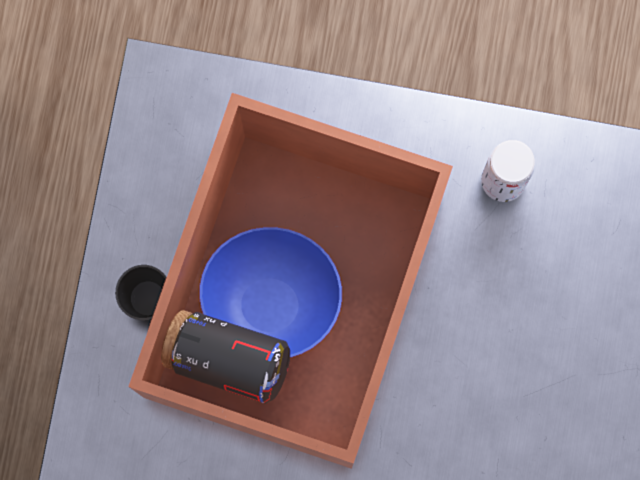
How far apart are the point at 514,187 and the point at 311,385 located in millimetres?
390

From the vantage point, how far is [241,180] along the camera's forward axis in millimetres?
2861

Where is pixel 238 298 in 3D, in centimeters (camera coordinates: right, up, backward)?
(-10.9, -7.8, -276.7)

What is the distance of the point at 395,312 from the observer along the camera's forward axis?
261.6 centimetres

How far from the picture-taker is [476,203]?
2858mm

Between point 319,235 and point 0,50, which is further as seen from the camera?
point 0,50

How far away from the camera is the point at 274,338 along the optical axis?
262.6 cm

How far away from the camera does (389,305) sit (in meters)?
2.836

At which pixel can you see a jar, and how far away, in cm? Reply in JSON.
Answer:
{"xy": [508, 171], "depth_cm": 271.6}

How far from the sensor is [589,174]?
9.393 ft

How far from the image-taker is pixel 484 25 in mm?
3587

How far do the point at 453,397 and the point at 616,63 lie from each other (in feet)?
3.202

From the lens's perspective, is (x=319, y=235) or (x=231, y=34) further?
(x=231, y=34)

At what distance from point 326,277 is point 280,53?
907mm

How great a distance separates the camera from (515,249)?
284.9 cm

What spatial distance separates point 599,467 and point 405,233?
0.415 metres

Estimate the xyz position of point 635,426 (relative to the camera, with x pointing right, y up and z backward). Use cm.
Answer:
(43.0, -25.4, -281.4)
